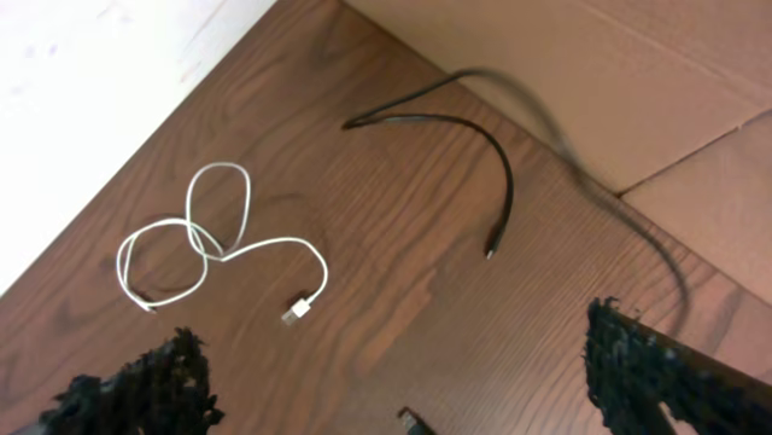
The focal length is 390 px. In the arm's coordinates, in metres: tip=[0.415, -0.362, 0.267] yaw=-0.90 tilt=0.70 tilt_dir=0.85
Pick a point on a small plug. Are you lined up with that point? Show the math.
Small plug: pixel (302, 307)
Where the gripper would land if it went straight down: (426, 332)
Offset right in the picture ≈ -0.116 m
Offset up in the picture ≈ 0.021 m
Picture right, in the arm's axes = (cos(yaw), sin(yaw)) = (cos(-0.90), sin(-0.90)) = (0.622, -0.783)
Picture up, in the arm's axes = (-sin(yaw), cos(yaw)) = (0.783, 0.622)
Move = offset right × picture right + offset up × picture up = -0.116 × (0.622, -0.783) + 0.021 × (0.783, 0.622) = (-0.056, 0.104) m
Goal = tip + move = (0.415, -0.362) + (-0.056, 0.104) = (0.359, -0.258) m
Distance to move = √((-0.056)² + 0.104²) = 0.118 m
Lined up (within 0.02 m)? 0.118 ≥ 0.02, so no
